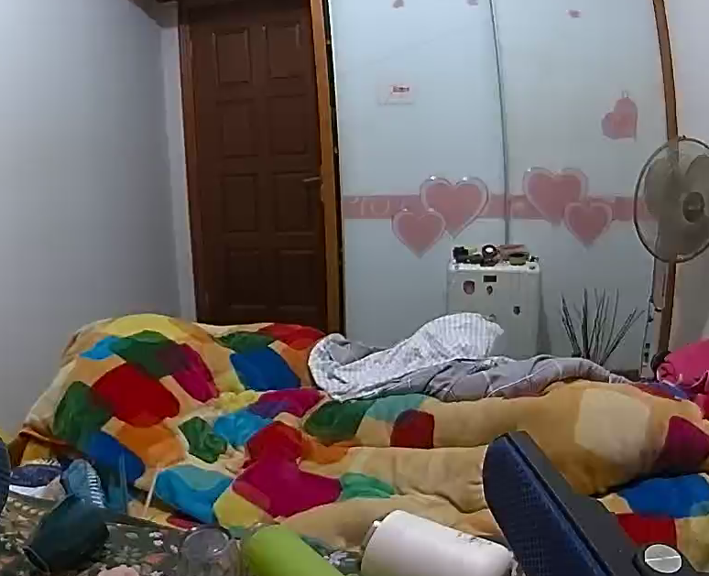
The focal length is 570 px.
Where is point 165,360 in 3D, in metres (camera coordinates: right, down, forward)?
(-0.395, 0.155, 1.144)

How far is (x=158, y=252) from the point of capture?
2937 mm

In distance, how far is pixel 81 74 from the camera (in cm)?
214.7

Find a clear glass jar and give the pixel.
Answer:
[211,559]

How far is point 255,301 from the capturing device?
319.8 cm

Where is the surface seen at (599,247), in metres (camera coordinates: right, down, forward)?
(1.059, -0.164, 2.268)

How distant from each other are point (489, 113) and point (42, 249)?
188.0cm

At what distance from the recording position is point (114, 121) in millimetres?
2458

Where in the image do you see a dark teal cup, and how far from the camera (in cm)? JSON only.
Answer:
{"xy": [69, 535], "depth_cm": 52.5}

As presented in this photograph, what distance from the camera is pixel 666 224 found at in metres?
1.730

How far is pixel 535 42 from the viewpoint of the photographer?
215.2 cm

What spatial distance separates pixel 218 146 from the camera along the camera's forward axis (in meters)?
3.047

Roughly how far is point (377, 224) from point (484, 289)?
0.589m

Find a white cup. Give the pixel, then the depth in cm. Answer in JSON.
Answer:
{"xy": [438, 567], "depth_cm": 47.0}

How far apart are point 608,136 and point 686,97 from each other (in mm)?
410

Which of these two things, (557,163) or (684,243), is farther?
(557,163)

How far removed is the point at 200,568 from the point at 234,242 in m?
2.783

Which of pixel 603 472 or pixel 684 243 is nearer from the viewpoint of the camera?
pixel 603 472

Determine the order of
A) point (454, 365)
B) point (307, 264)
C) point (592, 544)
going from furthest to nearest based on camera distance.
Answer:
1. point (307, 264)
2. point (454, 365)
3. point (592, 544)

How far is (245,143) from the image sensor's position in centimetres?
302.4
